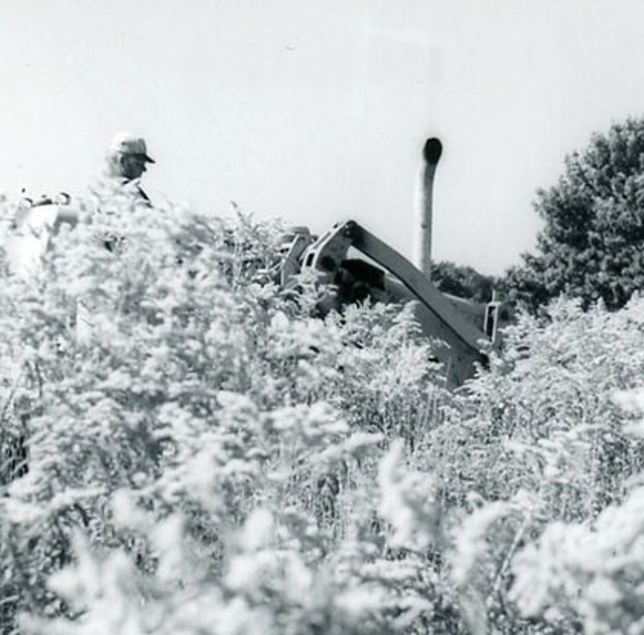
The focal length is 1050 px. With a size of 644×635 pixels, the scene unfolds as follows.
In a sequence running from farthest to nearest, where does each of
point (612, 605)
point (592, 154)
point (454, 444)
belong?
point (592, 154)
point (454, 444)
point (612, 605)

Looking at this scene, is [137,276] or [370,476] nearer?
[137,276]

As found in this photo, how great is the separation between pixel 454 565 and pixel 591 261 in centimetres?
3689

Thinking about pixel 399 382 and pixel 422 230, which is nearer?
pixel 399 382

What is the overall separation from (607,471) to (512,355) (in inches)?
123

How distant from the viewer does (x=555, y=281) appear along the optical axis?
37.9m

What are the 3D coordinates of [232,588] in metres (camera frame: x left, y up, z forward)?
(0.13, -0.40, 1.53)

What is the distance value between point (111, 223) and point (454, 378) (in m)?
8.02

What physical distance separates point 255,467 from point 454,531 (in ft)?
1.37

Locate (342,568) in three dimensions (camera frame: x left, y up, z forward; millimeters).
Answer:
(-39, -471, 1938)

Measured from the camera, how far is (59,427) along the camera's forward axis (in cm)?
238

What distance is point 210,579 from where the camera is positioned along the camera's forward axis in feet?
5.90

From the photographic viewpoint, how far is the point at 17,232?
3669mm

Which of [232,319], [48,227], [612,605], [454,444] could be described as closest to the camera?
[612,605]

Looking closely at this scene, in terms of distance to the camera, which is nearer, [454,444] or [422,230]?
[454,444]

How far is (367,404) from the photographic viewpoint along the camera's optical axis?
5.74 meters

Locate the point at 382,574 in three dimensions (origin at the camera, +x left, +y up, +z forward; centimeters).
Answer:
(-12, -50, 201)

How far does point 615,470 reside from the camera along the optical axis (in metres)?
4.57

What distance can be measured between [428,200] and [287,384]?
1374 centimetres

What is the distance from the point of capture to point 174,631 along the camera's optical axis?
1419 mm

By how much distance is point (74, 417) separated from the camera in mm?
2426

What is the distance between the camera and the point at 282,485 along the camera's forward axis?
2.44 metres

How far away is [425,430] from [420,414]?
0.10m
